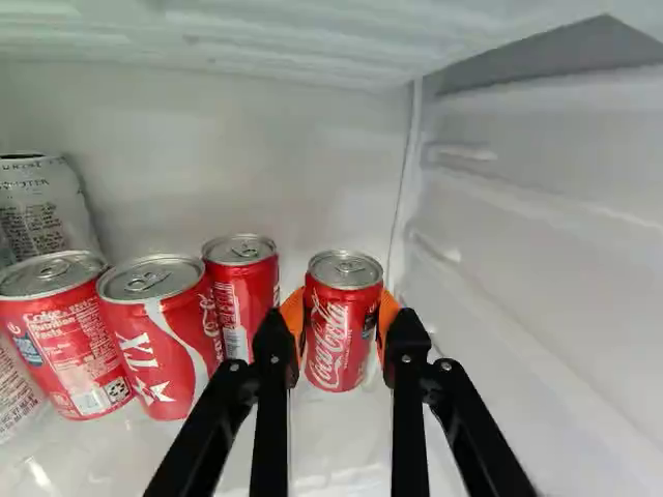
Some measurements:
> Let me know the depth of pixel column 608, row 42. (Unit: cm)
About 10.7 centimetres.
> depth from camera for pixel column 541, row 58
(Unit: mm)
140 millimetres.
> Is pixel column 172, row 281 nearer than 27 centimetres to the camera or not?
yes
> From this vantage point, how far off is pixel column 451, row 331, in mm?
Around 231 millimetres.
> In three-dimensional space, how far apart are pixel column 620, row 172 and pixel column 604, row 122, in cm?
That's roughly 2.6 centimetres.
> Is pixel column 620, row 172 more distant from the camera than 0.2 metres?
no
